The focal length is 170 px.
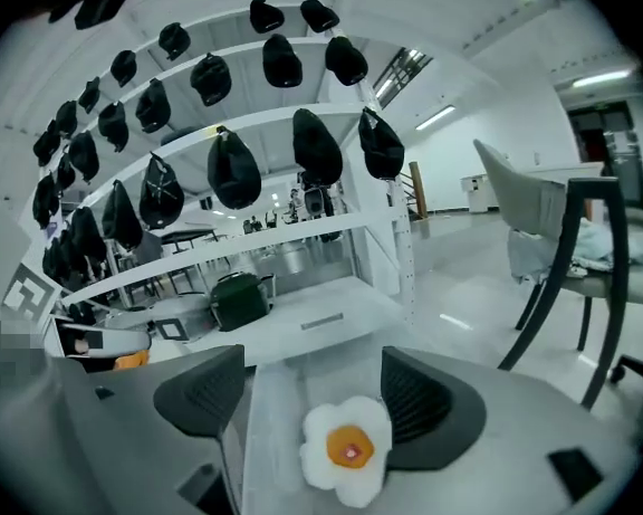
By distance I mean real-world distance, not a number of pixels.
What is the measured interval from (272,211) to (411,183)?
12.996 ft

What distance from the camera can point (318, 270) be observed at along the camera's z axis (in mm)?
1210

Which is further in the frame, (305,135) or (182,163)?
(182,163)

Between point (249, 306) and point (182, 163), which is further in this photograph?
point (249, 306)

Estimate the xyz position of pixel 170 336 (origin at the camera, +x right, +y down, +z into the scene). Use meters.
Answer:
(-0.837, 0.438, 0.670)

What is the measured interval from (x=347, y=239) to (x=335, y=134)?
67.8cm

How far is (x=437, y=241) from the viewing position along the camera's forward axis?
1423 millimetres

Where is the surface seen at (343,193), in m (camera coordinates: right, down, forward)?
(0.153, -0.442, 1.129)

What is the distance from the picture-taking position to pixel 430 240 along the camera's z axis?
140.2cm

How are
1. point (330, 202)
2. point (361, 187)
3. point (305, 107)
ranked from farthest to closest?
point (330, 202) > point (361, 187) > point (305, 107)

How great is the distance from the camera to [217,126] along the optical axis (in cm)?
41.0

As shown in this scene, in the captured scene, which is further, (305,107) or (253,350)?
(253,350)

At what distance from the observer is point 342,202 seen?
1.14 meters

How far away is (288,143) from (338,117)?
26.5cm

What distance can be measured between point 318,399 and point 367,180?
1157 millimetres

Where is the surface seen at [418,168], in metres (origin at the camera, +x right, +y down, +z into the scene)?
(2.254, -2.074, 3.402)

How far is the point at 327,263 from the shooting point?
4.034 ft

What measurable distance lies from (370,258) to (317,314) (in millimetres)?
525

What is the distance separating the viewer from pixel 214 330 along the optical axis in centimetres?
79.5

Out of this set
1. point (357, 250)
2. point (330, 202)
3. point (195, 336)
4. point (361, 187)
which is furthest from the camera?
point (330, 202)

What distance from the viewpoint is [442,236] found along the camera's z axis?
1437 mm

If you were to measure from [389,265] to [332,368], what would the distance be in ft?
2.51

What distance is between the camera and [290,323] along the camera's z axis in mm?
749
